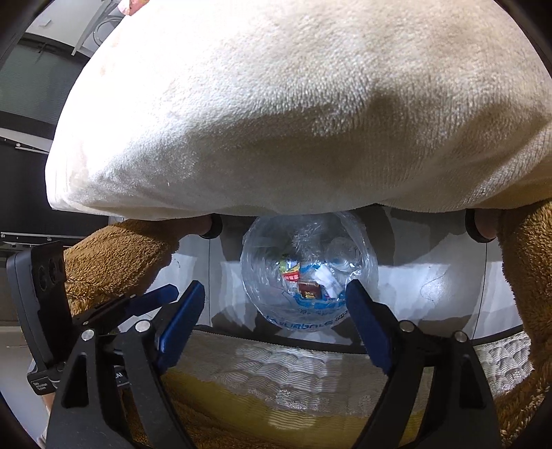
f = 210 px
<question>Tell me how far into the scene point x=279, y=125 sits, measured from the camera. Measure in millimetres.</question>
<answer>~74 mm</answer>
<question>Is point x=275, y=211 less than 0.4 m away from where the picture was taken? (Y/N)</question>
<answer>Y</answer>
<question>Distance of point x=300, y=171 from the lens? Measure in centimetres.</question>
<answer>~10.8 cm</answer>
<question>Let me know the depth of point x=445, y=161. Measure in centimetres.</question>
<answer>~6.9 cm</answer>
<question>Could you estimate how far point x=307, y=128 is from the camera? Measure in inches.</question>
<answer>~2.9 in</answer>
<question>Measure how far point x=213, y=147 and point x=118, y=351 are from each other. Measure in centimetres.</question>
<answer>~10.4 cm</answer>
